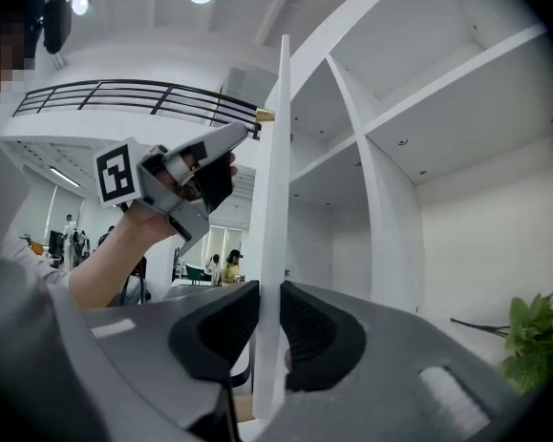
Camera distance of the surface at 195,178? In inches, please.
6.4

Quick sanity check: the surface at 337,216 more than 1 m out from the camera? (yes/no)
no

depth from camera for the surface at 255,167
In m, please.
1.598

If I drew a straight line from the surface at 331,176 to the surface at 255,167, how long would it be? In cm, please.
146.5

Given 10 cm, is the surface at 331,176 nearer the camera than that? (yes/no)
no

